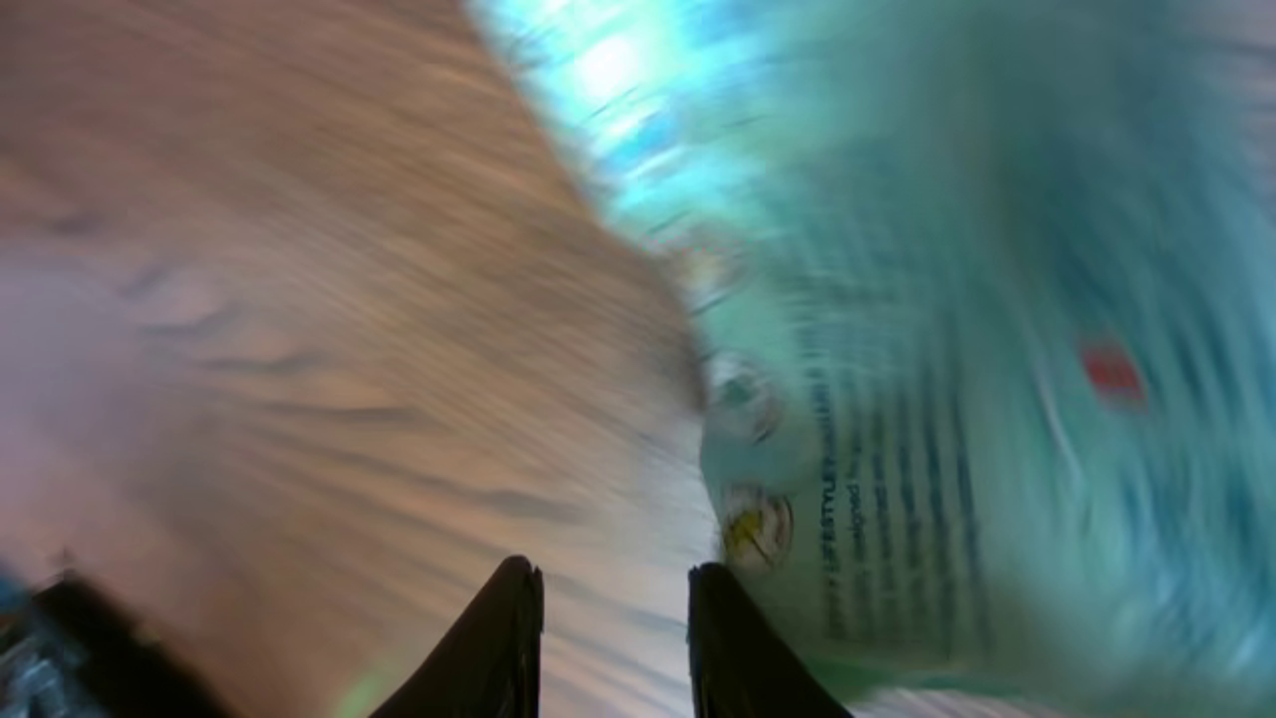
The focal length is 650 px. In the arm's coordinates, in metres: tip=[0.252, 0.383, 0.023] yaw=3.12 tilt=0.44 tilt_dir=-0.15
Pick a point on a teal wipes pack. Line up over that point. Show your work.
Teal wipes pack: at (928, 186)
Spot straight below the gripper: (705, 482)
Gap right in the picture ≈ 0.030 m
Gap up in the picture ≈ 0.057 m
Picture right, in the arm's axes = (cos(yaw), sin(yaw)) = (cos(3.12), sin(3.12)) = (-1.000, 0.022)
Picture up, in the arm's axes = (-sin(yaw), cos(yaw)) = (-0.022, -1.000)
Move = gap right × picture right + gap up × picture up = 0.030 × (-1.000, 0.022) + 0.057 × (-0.022, -1.000) = (-0.031, -0.056) m
New position = tip + move = (0.252, 0.383) + (-0.031, -0.056) = (0.221, 0.327) m
Distance to move = √((-0.031)² + (-0.056)²) = 0.064 m
Already lined up (within 0.02 m)? 0.064 ≥ 0.02, so no
